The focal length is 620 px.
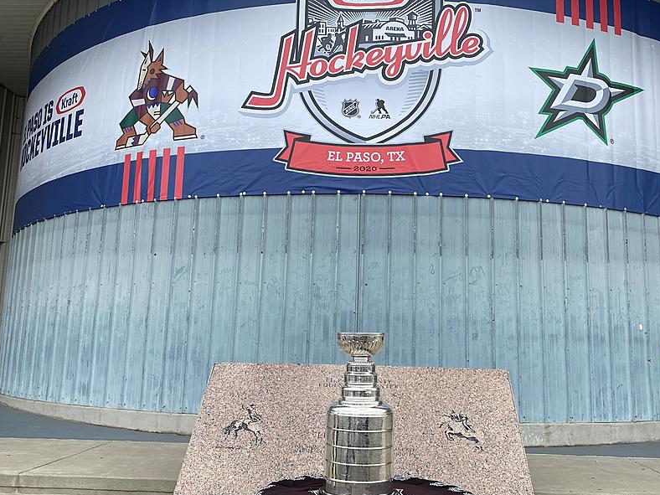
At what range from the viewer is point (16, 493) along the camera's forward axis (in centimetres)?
470

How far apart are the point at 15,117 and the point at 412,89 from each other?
36.2 feet

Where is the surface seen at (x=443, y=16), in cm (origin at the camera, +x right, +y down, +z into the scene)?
(140, -286, 758)

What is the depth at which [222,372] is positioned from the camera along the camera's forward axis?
4.43 m

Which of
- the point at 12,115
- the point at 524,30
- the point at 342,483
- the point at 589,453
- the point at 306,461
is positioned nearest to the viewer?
the point at 342,483

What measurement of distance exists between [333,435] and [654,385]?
21.1 feet

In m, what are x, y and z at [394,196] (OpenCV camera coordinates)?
(0.78, -0.61, 7.33)

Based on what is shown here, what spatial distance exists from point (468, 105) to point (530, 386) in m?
3.40

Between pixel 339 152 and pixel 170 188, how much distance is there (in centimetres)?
225

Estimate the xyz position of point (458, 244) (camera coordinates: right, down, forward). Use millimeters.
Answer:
(1525, -30, 7241)

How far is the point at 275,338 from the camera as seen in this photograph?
7281 millimetres

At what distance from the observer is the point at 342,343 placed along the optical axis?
2.58m

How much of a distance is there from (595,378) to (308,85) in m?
4.91

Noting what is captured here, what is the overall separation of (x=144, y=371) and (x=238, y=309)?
1432 mm

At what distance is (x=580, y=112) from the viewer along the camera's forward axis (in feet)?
24.8

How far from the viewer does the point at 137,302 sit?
312 inches

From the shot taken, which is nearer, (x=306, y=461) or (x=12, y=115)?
(x=306, y=461)

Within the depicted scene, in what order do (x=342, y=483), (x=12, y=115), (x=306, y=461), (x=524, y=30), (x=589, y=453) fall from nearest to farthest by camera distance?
(x=342, y=483), (x=306, y=461), (x=589, y=453), (x=524, y=30), (x=12, y=115)

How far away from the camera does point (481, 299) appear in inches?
281

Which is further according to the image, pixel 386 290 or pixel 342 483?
pixel 386 290

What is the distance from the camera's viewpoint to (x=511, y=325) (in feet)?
23.3

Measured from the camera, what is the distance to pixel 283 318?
730cm

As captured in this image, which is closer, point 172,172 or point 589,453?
point 589,453
